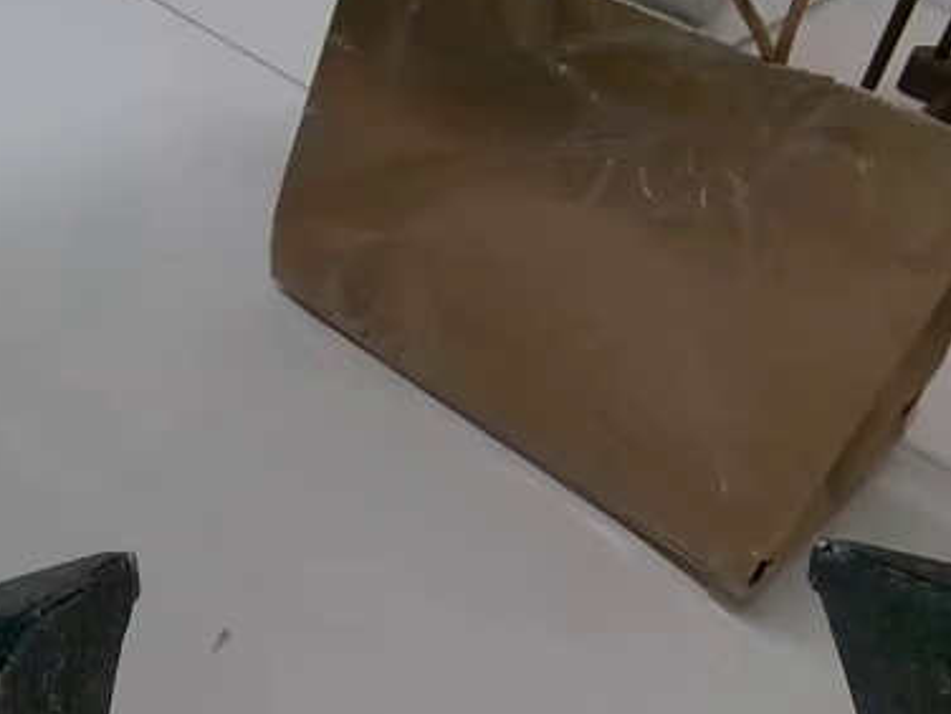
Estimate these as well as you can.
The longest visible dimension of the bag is 7.9 in.
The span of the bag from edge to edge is 4.9 in.
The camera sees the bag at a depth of 10.4 in.
